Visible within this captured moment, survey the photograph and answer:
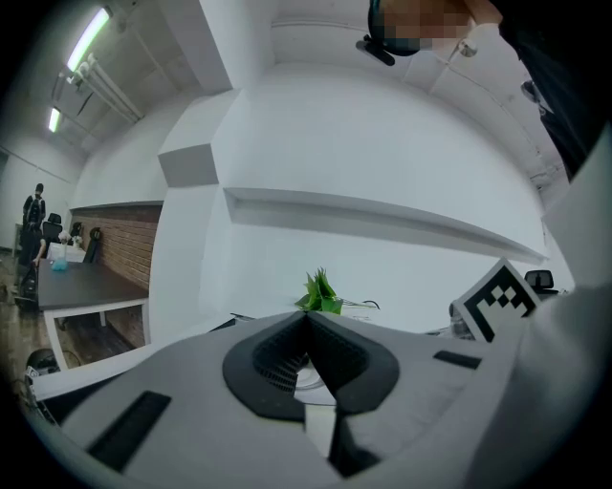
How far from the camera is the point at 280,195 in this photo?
0.71m

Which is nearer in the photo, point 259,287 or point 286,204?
point 259,287

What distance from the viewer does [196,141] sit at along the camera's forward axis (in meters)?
0.50

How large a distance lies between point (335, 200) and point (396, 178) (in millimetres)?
359

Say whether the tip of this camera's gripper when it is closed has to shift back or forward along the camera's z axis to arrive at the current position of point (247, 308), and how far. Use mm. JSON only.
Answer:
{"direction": "forward", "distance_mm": 214}

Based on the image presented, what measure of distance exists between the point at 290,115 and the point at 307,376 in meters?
1.26

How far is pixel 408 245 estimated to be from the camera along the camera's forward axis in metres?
0.76

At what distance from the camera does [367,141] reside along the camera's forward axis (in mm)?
690

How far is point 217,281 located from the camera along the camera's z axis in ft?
2.19

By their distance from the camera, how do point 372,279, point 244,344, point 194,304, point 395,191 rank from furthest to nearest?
1. point 372,279
2. point 395,191
3. point 194,304
4. point 244,344

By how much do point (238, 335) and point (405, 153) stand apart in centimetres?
106.6

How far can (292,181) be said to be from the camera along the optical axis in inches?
25.55

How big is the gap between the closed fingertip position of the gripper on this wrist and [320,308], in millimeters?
256

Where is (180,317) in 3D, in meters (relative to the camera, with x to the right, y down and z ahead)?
(-0.605, 0.360, 0.514)

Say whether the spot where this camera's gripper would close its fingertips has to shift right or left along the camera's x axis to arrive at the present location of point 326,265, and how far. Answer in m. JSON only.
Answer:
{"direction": "right", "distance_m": 0.098}

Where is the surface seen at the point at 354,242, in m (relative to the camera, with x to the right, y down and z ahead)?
(0.262, -0.004, 0.765)

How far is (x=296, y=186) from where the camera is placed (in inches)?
25.39

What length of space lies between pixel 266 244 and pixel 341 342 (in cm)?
73.2

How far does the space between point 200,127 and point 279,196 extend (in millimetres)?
572

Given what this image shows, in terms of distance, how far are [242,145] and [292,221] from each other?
530 mm

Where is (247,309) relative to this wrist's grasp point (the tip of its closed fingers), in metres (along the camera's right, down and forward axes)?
(-0.152, 0.111, 0.209)

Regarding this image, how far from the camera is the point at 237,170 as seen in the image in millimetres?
665

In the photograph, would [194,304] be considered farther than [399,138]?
No

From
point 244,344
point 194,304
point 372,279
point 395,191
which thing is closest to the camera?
point 244,344

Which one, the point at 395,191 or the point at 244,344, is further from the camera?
the point at 395,191

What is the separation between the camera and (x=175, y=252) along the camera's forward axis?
0.57 m

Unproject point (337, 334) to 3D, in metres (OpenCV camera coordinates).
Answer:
(0.018, 0.053, 0.074)
